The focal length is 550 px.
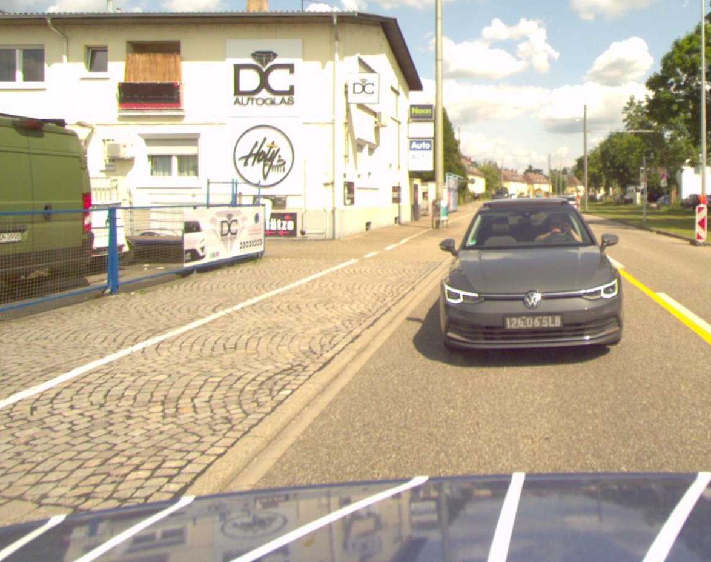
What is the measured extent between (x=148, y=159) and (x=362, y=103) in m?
7.37

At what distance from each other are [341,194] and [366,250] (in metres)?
2.93

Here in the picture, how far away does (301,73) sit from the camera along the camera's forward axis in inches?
723

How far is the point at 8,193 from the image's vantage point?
29.3 ft

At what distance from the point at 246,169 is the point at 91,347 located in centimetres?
1297

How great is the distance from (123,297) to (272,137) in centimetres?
1007

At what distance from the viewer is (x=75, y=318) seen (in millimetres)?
8809

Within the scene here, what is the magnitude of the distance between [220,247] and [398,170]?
1515 cm

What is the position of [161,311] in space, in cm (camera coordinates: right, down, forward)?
(-247, 35, 887)

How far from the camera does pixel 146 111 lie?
19.9 meters

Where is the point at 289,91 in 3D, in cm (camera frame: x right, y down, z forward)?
(-197, -612, 1855)

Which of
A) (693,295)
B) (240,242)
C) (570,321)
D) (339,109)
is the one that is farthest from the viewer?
(339,109)

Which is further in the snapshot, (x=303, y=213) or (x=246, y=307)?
(x=303, y=213)

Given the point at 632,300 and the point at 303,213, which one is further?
the point at 303,213

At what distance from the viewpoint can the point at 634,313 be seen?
6.80 meters

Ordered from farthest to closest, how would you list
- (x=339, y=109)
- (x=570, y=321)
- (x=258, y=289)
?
(x=339, y=109) → (x=258, y=289) → (x=570, y=321)

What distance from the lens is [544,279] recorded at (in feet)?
16.0

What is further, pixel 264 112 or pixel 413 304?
pixel 264 112

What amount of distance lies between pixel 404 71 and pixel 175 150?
11640 mm

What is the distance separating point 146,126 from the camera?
20.1 meters

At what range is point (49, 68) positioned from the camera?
68.1ft

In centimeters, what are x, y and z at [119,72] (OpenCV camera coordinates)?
(-725, -687, 2013)

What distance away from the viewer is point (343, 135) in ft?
60.1
